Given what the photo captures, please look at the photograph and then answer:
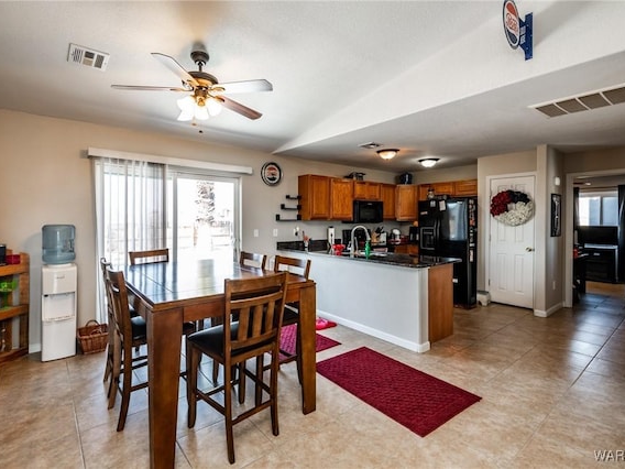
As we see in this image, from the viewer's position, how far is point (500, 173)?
5124 millimetres

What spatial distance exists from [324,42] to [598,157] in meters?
4.76

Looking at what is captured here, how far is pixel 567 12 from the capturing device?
2069 mm

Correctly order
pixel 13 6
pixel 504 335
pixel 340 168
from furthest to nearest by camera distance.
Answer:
pixel 340 168 → pixel 504 335 → pixel 13 6

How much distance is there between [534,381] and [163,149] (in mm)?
4565

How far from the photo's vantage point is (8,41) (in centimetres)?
206

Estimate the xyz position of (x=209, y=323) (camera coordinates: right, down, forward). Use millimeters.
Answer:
(-1176, 1006, 3585)

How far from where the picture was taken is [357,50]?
99.1 inches

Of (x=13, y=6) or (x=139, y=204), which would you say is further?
(x=139, y=204)

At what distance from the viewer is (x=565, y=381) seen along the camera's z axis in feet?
8.80

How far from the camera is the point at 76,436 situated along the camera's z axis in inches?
76.3

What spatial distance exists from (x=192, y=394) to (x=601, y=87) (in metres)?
3.64

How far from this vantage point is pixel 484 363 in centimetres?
300

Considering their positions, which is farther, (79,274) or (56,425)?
(79,274)

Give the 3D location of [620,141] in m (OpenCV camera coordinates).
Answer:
(3.93, -1.19, 4.19)

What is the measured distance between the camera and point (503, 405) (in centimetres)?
233

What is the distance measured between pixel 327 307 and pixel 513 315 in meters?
2.67

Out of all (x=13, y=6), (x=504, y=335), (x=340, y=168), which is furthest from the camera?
(x=340, y=168)

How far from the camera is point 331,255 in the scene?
4244 millimetres

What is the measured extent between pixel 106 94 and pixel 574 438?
438 cm

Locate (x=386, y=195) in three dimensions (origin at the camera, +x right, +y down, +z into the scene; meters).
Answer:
(1.45, -0.77, 6.29)

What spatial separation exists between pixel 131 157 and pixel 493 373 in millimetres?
4290

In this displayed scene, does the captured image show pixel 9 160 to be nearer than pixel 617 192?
Yes
